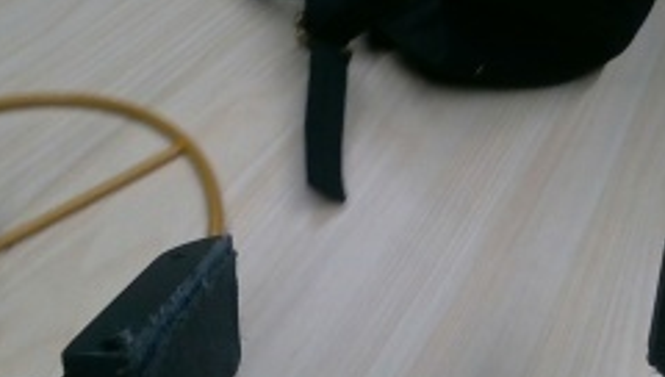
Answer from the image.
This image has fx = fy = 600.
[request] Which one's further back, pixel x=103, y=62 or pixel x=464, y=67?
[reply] Pixel x=103, y=62.
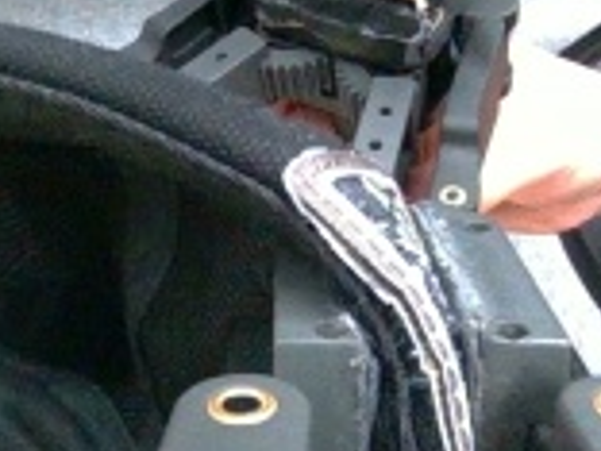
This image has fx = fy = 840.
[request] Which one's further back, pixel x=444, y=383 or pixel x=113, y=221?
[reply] Pixel x=113, y=221.
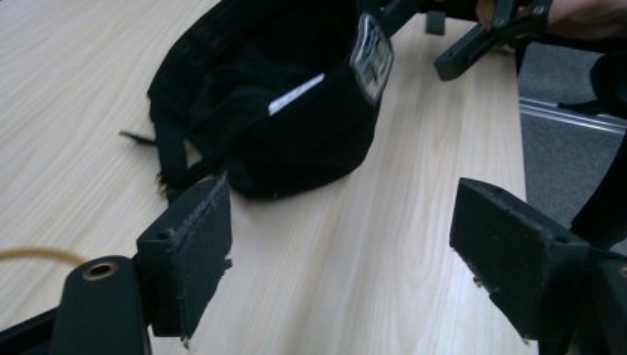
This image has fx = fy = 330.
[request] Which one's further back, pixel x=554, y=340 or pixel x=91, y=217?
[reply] Pixel x=91, y=217.
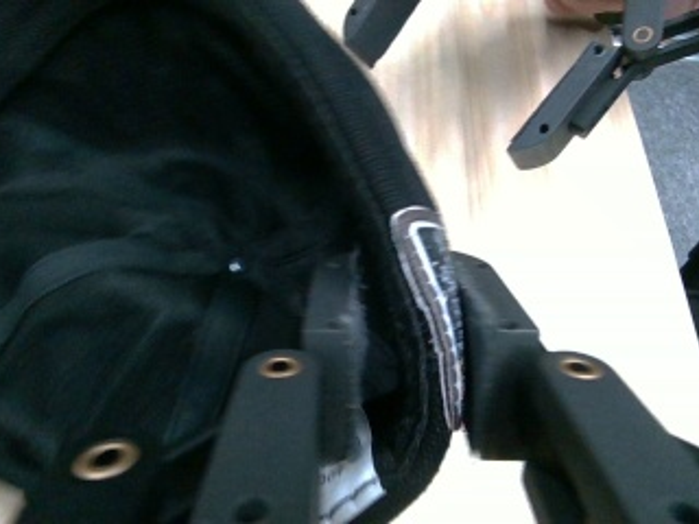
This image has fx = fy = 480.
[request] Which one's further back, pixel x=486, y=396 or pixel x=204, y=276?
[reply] Pixel x=204, y=276.
